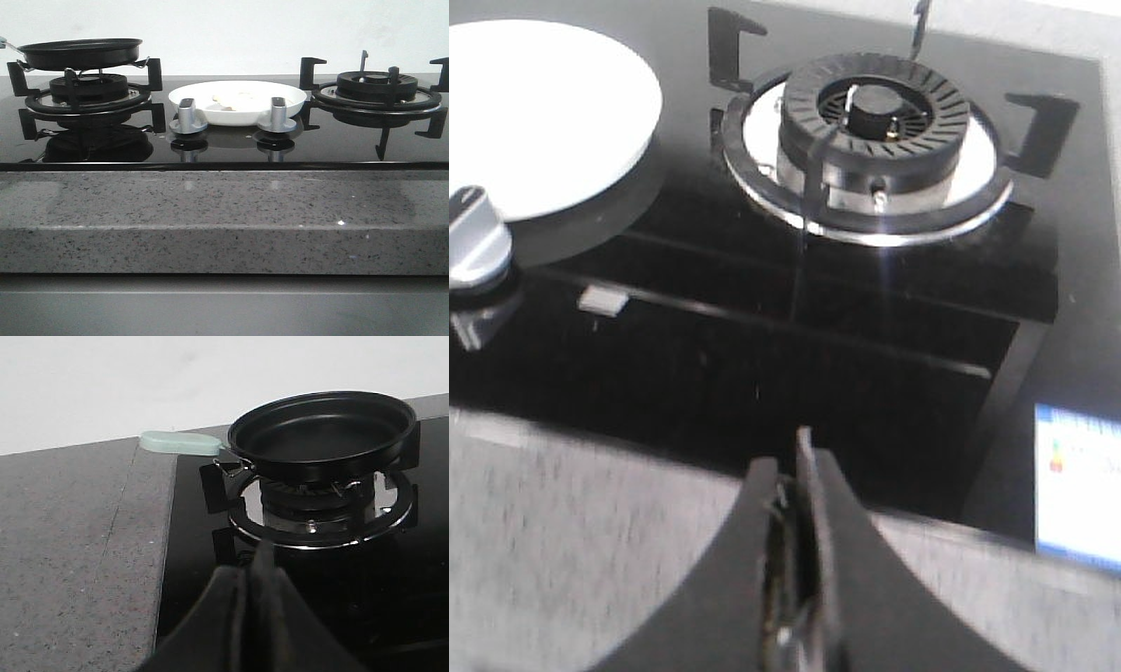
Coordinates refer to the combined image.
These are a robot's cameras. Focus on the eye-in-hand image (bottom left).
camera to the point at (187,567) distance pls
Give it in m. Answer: 0.446
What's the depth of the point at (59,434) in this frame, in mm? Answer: 758
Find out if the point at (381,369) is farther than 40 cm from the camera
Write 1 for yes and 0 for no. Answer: 1
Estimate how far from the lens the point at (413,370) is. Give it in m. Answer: 0.734
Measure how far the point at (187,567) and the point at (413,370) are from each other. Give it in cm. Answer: 48.7
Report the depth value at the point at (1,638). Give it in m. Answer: 0.410
